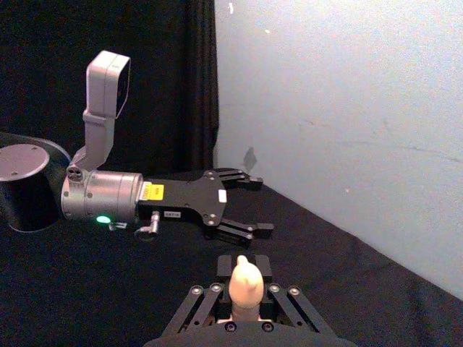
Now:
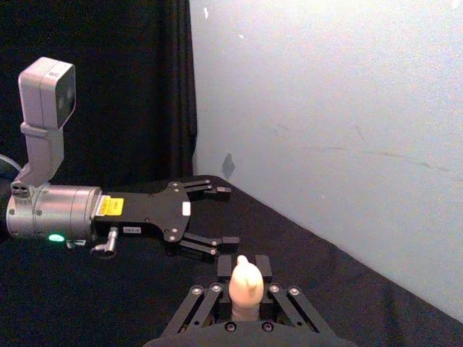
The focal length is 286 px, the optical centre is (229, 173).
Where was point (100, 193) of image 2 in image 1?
[142, 179]
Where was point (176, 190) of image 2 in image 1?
[212, 178]
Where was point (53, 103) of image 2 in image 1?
[115, 92]
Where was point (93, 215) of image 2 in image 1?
[137, 199]
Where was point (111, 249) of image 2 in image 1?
[154, 230]
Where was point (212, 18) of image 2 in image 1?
[237, 12]
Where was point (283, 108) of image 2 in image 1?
[309, 103]
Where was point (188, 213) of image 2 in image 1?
[224, 200]
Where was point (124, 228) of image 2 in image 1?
[165, 212]
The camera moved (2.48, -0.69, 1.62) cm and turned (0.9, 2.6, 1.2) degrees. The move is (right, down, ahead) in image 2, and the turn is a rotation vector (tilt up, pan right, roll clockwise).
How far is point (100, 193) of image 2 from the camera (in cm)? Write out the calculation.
Same point in image 1: (142, 179)
Lens distortion: small
Without the rotation = (142, 179) rotated by (-0.9, -2.6, -1.2) degrees = (128, 186)
Shift in x = 128 − 100 = 28 px
Pixels from centre = 128 − 229 = -101 px
Depth = (focal length × move right − pixels from centre × move ahead) ÷ shift = (286 × 2.48 − (-101) × 1.62) ÷ 28 = (709.28 − (-163.62)) ÷ 28 = 872.9 ÷ 28 = 31.2 cm
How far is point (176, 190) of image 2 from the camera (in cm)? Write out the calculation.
Same point in image 1: (212, 178)
Lens distortion: small
Without the rotation = (212, 178) rotated by (-0.9, -2.6, -1.2) degrees = (199, 183)
Shift in x = 199 − 176 = 23 px
Pixels from centre = 199 − 229 = -30 px
Depth = (focal length × move right − pixels from centre × move ahead) ÷ shift = (286 × 2.48 − (-30) × 1.62) ÷ 23 = (709.28 − (-48.6)) ÷ 23 = 757.88 ÷ 23 = 33.0 cm
